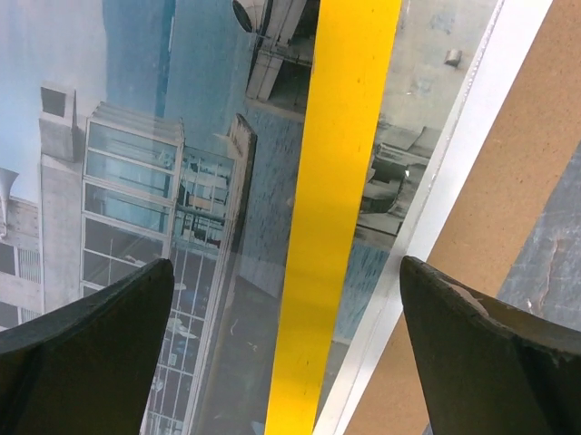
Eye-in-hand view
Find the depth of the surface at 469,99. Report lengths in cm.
12.3

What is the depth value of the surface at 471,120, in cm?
12.5

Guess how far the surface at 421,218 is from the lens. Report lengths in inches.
5.5

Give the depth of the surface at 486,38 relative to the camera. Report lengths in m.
0.115

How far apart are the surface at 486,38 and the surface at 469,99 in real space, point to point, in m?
0.018

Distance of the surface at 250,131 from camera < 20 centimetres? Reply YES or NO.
YES.

